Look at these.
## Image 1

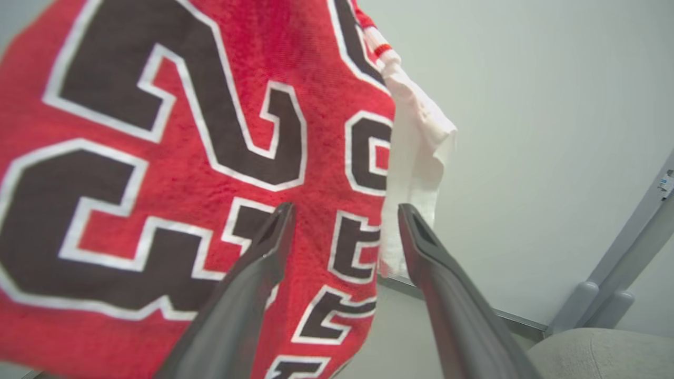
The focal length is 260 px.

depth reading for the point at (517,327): 0.648 m
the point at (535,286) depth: 0.578 m
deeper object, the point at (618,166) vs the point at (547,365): The point at (618,166)
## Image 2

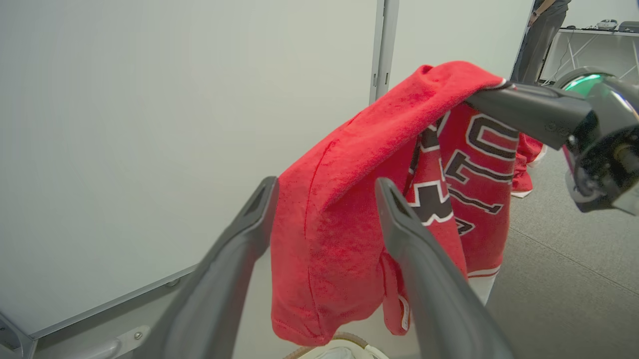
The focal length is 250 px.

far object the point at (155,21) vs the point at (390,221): The point at (155,21)
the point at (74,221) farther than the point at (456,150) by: 0.277 m
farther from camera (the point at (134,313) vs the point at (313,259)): The point at (134,313)
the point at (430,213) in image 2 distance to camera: 0.148 m
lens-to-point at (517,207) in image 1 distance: 0.532 m
